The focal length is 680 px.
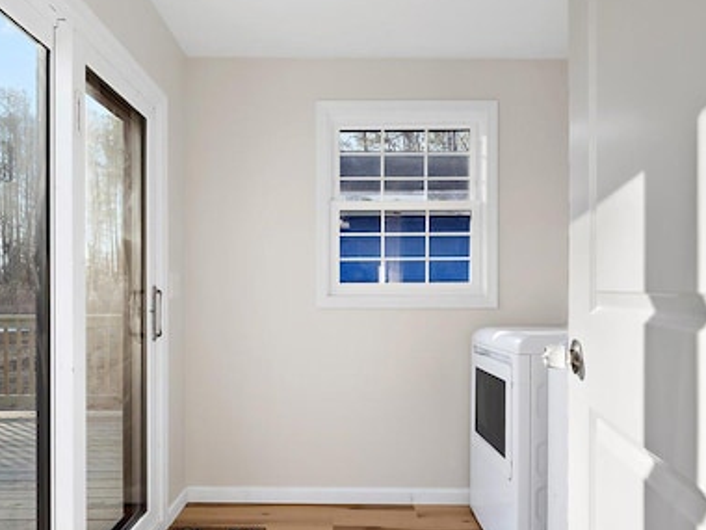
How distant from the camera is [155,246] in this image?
3.23m

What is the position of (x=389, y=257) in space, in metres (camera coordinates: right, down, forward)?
(0.20, -0.04, 3.91)

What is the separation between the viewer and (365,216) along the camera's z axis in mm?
3919

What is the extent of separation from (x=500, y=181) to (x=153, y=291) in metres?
1.98

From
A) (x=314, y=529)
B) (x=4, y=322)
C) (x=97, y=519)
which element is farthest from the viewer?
(x=314, y=529)

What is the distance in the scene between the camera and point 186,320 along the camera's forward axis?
3757 mm

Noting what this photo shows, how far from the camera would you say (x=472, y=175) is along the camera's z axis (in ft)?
12.9

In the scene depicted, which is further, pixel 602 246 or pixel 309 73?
pixel 309 73

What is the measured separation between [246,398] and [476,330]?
1340 mm

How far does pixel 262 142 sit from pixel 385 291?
1.08 meters

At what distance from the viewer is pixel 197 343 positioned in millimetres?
3765

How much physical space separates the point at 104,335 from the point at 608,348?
196 centimetres

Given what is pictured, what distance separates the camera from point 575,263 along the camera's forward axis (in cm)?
136

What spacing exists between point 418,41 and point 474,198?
894mm

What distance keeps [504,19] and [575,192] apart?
230cm

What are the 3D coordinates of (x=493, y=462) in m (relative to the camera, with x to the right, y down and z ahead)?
(0.66, 0.93, 3.19)

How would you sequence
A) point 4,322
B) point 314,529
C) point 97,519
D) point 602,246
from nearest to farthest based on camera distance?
1. point 602,246
2. point 4,322
3. point 97,519
4. point 314,529

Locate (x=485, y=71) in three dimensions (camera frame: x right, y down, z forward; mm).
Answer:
(731, -1066, 3911)

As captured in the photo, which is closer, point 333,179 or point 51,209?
point 51,209

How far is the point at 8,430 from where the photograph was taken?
1815 mm

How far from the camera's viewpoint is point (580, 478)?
1286 millimetres

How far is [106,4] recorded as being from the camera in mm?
2518
